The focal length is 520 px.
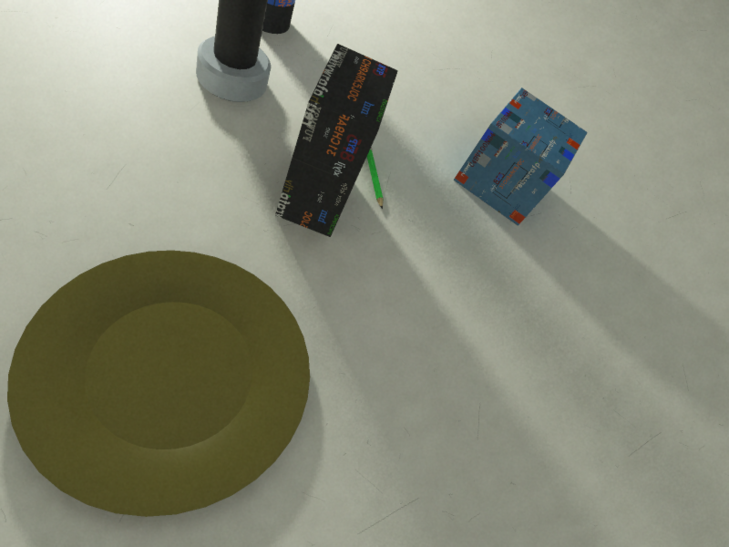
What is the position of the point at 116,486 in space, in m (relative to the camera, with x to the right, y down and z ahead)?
(-0.167, 0.143, 0.348)

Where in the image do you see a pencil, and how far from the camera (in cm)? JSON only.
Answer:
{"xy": [374, 178], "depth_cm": 60.5}

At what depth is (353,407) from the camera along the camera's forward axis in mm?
448

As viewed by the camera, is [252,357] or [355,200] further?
[355,200]

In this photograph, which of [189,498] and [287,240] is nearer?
[189,498]

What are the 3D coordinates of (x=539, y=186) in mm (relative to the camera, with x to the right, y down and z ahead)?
(204, -102, 605)

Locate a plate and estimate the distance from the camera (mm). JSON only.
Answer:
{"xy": [159, 383], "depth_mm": 403}

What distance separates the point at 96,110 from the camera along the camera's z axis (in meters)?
0.536

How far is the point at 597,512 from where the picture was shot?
46.9 cm

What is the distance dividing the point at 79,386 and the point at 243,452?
0.428ft

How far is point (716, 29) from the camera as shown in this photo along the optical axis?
135.9 centimetres

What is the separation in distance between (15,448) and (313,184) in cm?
31.1

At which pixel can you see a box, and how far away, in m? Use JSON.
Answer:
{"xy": [520, 156], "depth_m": 0.594}

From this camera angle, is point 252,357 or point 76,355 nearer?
point 76,355

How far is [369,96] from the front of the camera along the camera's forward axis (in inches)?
17.72

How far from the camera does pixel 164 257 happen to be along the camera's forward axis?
17.82 inches

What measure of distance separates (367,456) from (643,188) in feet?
2.093

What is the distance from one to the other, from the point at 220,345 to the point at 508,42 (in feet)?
2.567

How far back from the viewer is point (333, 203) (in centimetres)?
50.4

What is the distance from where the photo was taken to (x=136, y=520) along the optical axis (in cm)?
35.2
